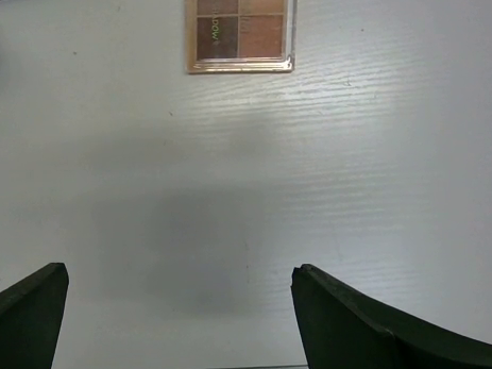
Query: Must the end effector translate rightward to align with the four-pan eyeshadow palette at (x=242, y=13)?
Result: yes
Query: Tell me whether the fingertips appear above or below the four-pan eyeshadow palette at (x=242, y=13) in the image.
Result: Below.
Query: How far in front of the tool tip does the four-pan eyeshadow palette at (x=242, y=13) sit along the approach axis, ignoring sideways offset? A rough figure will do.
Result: Roughly 0.18 meters.
